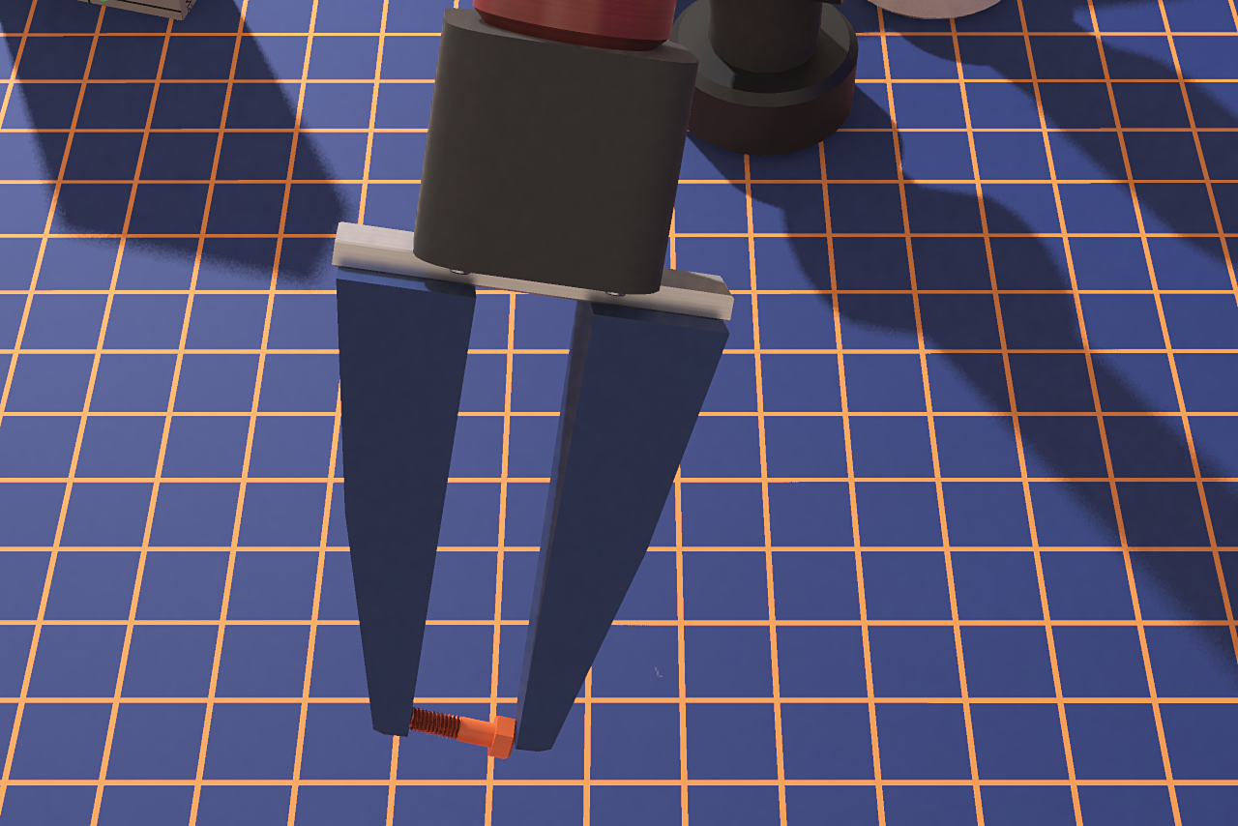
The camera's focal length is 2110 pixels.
- what is distance of the bolt @ (468, 730) to the camera
[1] 4356 mm
[2] 505 mm
[3] 2124 mm
[4] 1035 mm
- [2]
- From the camera's point of view, which is nearer: point (794, 112) or point (377, 541)?
[1] point (377, 541)
[2] point (794, 112)
- [1]
- Point (723, 570) — depth?
[1] 1663 mm
[2] 3602 mm
[3] 7804 mm
[4] 767 mm
- [4]
- Of point (138, 105) and point (335, 483), which one is farther from the camera?
[1] point (138, 105)
[2] point (335, 483)
- [1]
- Would you say point (550, 512) lies more than 1000 mm from where the camera is?
[1] No
[2] Yes
- [1]
- Find the distance between point (396, 392) and the camera.
[1] 464 mm
[2] 286 mm
- [1]
- Tell me how far it is between point (335, 483) and the bolt @ (468, 730).
[1] 302 mm
[2] 46 mm
[3] 161 mm
[4] 86 mm
- [1]
